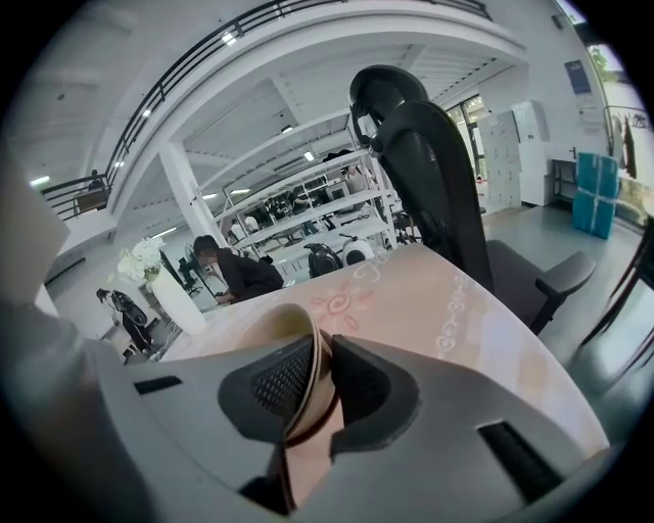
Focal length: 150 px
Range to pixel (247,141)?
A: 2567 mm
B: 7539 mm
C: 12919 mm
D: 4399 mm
A

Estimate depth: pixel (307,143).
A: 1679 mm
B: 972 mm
A

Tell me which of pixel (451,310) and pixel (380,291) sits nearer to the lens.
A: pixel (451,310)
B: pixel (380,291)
A

